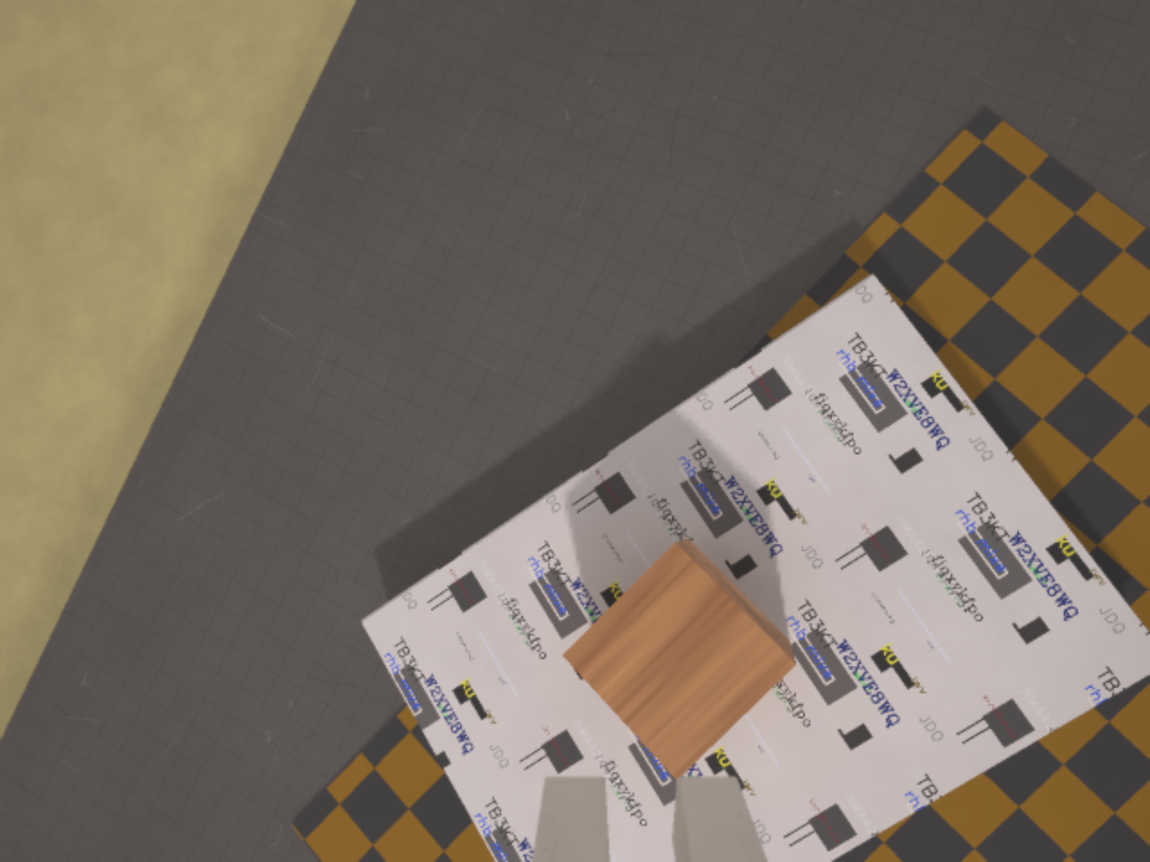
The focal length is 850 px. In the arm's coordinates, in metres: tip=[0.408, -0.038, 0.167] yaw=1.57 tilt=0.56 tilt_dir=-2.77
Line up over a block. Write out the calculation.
Block: at (681, 656)
Going straight down, the gripper lands at: (708, 634)
Offset right in the picture ~ -0.008 m
Offset up in the picture ~ -0.007 m
Picture right, in the arm's axes = (cos(yaw), sin(yaw)) = (cos(1.57), sin(1.57)) = (0.001, 1.000)
Picture up, in the arm's axes = (-sin(yaw), cos(yaw)) = (-1.000, 0.001)
Move = offset right * picture right + offset up * picture up = -0.008 * (0.001, 1.000) + (-0.007) * (-1.000, 0.001) = (0.007, -0.008) m
Goal = tip + move = (0.408, -0.038) + (0.007, -0.008) = (0.415, -0.046) m
Length of the move = sqrt(0.007**2 + (-0.008)**2) = 0.011 m
Already lined up (within 0.02 m)? 0.011 < 0.02, so yes
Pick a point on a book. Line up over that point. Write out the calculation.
Book: at (831, 548)
Going straight down, the gripper lands at: (708, 634)
Offset right in the picture ~ 0.040 m
Offset up in the picture ~ 0.024 m
Picture right, in the arm's axes = (cos(yaw), sin(yaw)) = (cos(1.57), sin(1.57)) = (0.001, 1.000)
Picture up, in the arm's axes = (-sin(yaw), cos(yaw)) = (-1.000, 0.001)
Move = offset right * picture right + offset up * picture up = 0.040 * (0.001, 1.000) + 0.024 * (-1.000, 0.001) = (-0.024, 0.040) m
Goal = tip + move = (0.408, -0.038) + (-0.024, 0.040) = (0.384, 0.002) m
Length of the move = sqrt((-0.024)**2 + 0.040**2) = 0.047 m
Already lined up (within 0.02 m)? 0.047 >= 0.02, so no
